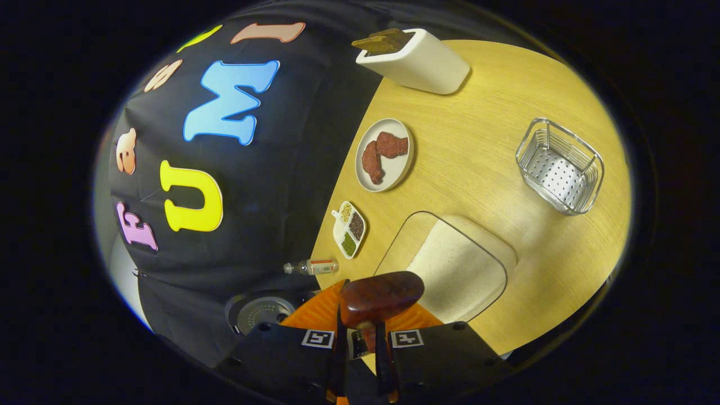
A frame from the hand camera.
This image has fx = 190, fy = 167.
**From where the camera is, is the spot at 416,125 the more distant one compared to the spot at 275,176? Write 1 for yes and 0 for no.**
0

**Distance of the spot at 390,203 from the lens, in cm? Just the number.**
43.5

**the depth at the spot at 321,122, in cm? Just the number.**
63.3

**For my depth test, please say which of the spot at 399,191 and the spot at 277,282 is the farther object.**
spot at 277,282

